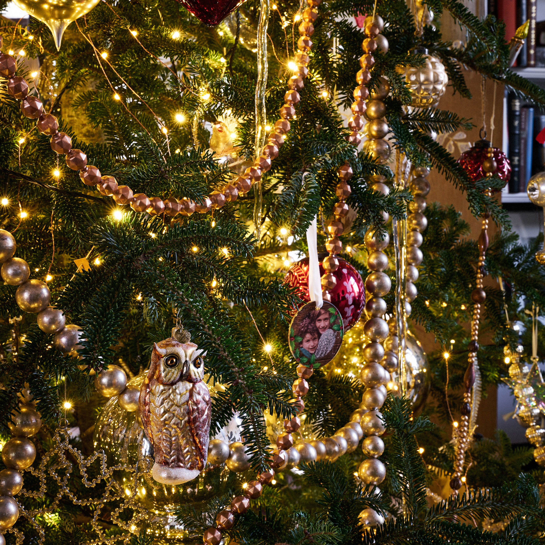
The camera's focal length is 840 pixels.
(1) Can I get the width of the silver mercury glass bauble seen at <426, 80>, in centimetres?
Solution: 6.6 centimetres
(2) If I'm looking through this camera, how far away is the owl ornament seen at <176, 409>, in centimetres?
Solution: 68.6 centimetres
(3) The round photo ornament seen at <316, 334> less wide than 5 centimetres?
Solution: no
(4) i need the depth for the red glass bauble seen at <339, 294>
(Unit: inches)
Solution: 34.7 inches
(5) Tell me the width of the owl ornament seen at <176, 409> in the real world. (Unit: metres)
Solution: 0.057 metres
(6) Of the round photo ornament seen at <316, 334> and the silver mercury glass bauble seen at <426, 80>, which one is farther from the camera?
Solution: the silver mercury glass bauble
